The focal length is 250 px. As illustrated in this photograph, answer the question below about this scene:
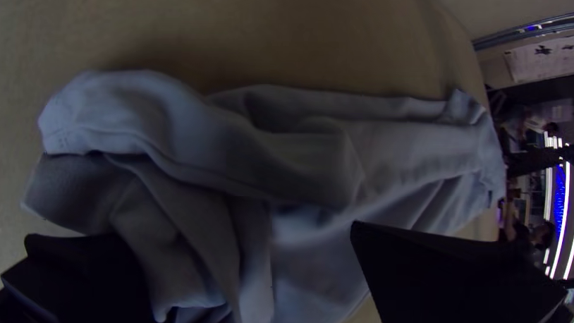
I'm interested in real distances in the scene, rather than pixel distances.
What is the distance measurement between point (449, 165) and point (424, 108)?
6.6 cm

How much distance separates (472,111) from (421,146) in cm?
20.0

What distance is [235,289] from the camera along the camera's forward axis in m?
0.09

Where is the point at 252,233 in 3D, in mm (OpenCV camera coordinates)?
(-15, 31, 99)

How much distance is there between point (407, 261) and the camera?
0.208ft

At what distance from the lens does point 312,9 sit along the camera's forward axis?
0.16 metres

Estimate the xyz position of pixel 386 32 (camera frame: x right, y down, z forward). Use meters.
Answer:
(0.106, -0.137, 0.217)

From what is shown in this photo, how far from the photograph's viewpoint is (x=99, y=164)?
0.07 m

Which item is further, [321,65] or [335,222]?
[321,65]

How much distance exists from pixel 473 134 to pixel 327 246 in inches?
9.24

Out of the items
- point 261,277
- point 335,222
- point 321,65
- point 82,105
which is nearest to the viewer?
point 82,105

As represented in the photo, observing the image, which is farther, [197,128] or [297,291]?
[297,291]

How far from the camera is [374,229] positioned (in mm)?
84

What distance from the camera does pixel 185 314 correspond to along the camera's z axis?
0.266 ft

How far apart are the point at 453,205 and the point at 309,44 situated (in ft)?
0.68

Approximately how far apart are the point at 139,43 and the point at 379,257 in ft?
0.47

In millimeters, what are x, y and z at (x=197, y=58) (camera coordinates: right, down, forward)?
(-46, -54, 113)

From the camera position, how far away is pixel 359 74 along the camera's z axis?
0.602ft

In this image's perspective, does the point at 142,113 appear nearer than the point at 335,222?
Yes

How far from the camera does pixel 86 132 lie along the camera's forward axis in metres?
0.07

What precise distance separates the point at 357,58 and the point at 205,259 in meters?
0.18

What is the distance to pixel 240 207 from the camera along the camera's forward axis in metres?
0.10

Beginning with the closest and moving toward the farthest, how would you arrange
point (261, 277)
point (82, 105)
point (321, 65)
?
point (82, 105), point (261, 277), point (321, 65)
